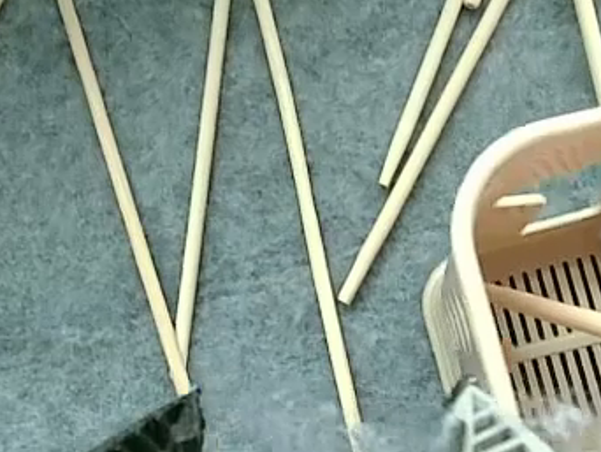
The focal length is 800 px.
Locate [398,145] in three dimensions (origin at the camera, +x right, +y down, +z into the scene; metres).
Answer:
(0.033, -0.027, 0.279)

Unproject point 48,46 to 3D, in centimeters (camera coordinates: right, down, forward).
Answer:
(-9.4, -6.7, 29.6)

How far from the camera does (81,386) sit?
279 millimetres

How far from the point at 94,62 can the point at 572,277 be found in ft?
0.60

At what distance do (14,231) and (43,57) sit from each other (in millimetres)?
66

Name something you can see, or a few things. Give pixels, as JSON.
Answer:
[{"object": "basket", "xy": [598, 139]}]

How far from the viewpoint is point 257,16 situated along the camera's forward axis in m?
0.29

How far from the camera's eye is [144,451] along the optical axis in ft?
0.40

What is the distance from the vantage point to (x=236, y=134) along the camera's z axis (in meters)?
0.29

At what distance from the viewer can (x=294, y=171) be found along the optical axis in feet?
0.93

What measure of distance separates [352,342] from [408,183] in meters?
0.06

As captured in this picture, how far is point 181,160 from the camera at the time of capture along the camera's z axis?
0.950 feet

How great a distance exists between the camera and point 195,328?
28.1cm

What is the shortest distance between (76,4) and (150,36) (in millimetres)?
30

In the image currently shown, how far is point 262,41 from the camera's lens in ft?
0.97
